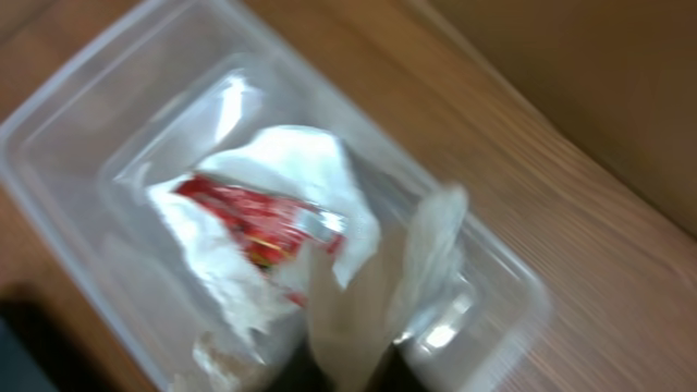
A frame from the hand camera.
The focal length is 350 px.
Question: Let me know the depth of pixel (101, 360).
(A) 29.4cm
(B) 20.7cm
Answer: A

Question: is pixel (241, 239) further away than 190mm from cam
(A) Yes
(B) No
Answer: A

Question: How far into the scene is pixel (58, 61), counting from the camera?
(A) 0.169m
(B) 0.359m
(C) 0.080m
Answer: B

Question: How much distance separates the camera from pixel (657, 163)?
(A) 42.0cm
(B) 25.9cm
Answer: B

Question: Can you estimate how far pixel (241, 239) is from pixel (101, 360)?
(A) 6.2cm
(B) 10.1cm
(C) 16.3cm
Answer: C

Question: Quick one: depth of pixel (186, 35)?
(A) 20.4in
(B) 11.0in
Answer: B

